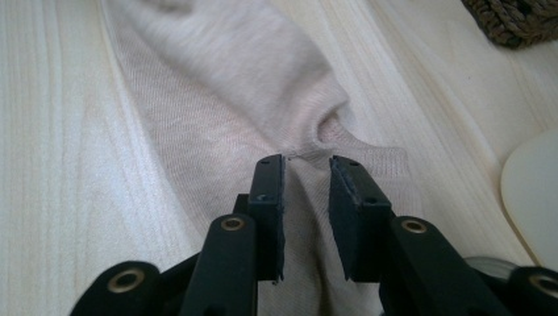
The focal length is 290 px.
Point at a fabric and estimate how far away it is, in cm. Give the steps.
Location: (237, 94)
Edge pixels: (183, 205), (334, 78)
Apparent span = √((334 − 183)² + (205 − 78)²) = 197 px
True span ≈ 8.0 cm
Depth = focal length × true span ÷ apparent span = 290 × 8.0 ÷ 197 = 11.8 cm
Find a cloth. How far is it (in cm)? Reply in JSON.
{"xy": [517, 23], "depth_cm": 12.7}
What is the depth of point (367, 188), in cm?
7.5
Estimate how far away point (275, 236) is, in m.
0.069
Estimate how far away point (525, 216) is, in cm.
10.4
